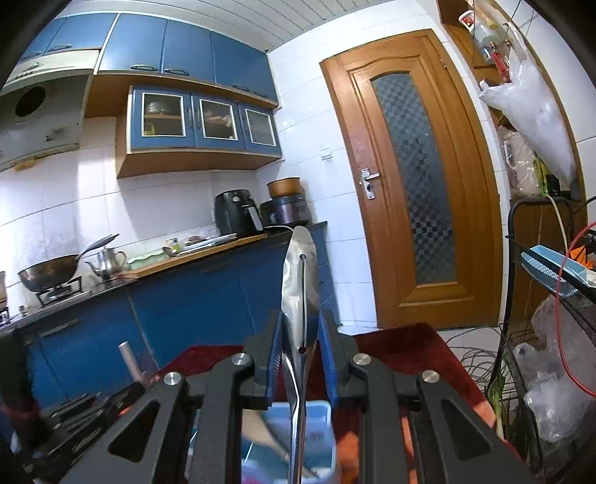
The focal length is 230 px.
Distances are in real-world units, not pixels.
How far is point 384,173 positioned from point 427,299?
0.774 m

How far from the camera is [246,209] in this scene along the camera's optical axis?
1206 millimetres

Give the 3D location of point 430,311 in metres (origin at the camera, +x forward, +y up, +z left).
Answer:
(1.196, -0.323, -0.796)

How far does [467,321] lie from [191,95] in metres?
2.094

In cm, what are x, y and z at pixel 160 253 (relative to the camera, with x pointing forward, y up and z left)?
(101.7, 2.5, 70.5)

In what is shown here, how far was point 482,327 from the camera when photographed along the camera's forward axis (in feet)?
3.396

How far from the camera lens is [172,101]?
0.852 metres

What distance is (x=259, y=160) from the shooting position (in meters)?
1.486

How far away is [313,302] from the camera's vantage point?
124mm

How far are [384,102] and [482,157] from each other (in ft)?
2.101

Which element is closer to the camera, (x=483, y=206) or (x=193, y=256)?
(x=193, y=256)

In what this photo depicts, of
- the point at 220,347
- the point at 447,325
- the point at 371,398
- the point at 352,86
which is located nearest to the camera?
the point at 371,398

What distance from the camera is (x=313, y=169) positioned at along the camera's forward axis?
58.01 inches

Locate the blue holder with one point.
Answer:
[291,439]

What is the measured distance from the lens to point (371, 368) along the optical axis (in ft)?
0.235

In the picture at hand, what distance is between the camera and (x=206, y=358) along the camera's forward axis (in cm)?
43.6

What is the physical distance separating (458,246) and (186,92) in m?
1.750

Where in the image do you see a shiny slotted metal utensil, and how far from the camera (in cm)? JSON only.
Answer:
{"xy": [300, 283], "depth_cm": 12.7}

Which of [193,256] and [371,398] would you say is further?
[193,256]
